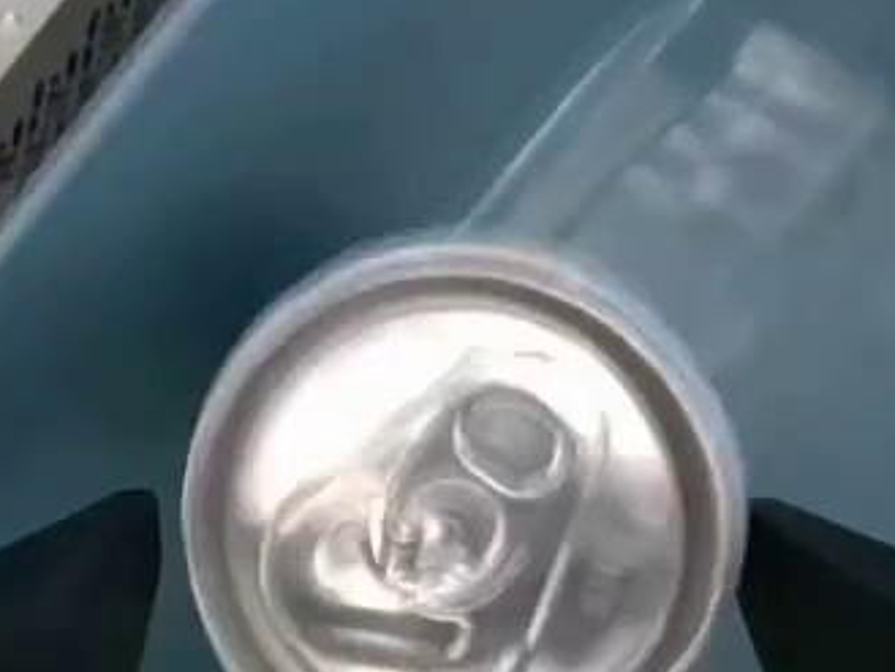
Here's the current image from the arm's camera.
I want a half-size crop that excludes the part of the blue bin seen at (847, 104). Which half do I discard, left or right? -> right
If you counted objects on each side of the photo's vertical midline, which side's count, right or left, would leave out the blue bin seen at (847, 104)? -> left
